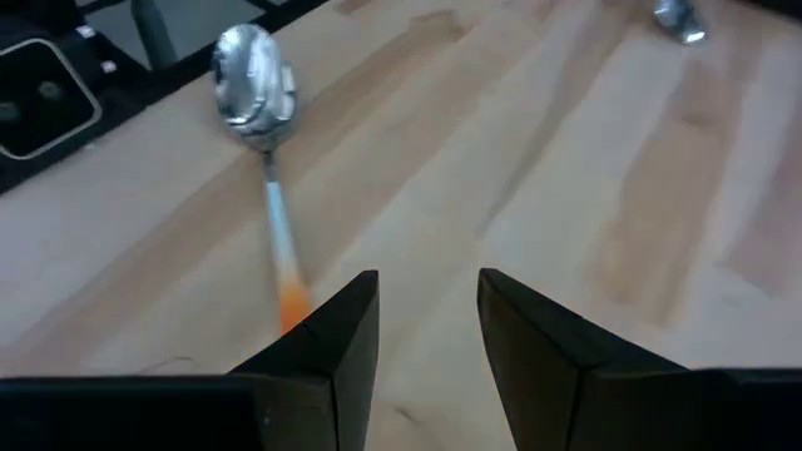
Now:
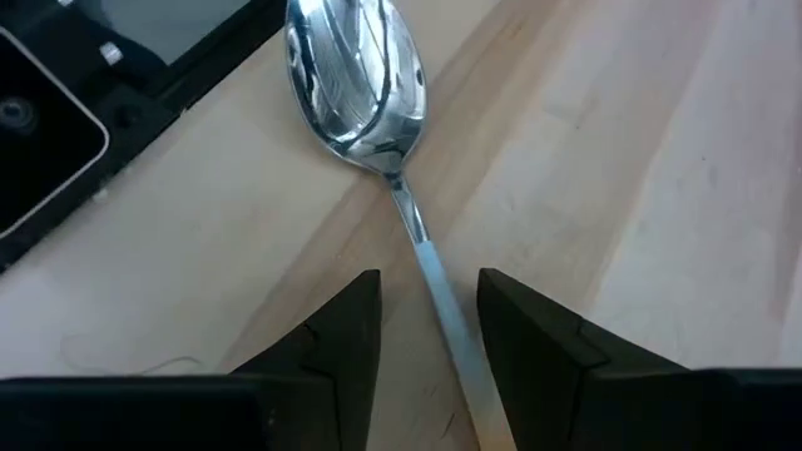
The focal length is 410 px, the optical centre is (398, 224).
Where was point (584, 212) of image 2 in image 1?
[379, 180]
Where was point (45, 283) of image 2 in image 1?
[46, 191]
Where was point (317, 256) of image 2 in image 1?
[211, 190]
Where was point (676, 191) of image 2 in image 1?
[440, 173]
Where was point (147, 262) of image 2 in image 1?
[109, 185]
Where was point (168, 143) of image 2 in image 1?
[135, 123]
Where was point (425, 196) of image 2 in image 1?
[284, 164]
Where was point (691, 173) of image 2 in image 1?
[453, 165]
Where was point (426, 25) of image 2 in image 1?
[314, 70]
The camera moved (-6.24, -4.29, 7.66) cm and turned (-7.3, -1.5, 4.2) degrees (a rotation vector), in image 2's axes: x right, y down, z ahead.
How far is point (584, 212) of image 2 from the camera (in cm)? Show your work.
Match in image 1: (379, 180)
Lens distortion: small
With the camera's turn undone = (379, 180) rotated by (7.3, 1.5, -4.2) degrees = (384, 127)
Disparity in x = 384 - 584 = -200 px
Pixels from centre = 384 - 398 = -14 px
Depth = (focal length * move right - pixels from centre * move ahead) / disparity = (410 * (-6.24) - (-14) * 7.66) / (-200) = (-2558.4 - (-107.24)) / (-200) = -2451.16 / (-200) = 12.3 cm
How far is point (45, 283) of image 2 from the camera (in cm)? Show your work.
Match in image 1: (46, 191)
Lens distortion: small
With the camera's turn undone = (46, 191) rotated by (7.3, 1.5, -4.2) degrees = (56, 165)
Disparity in y = 165 - 283 = -118 px
Pixels from centre = 165 - 224 = -59 px
Depth = (focal length * move down - pixels from centre * move ahead) / disparity = (410 * (-4.29) - (-59) * 7.66) / (-118) = (-1758.9 - (-451.94)) / (-118) = -1306.96 / (-118) = 11.1 cm
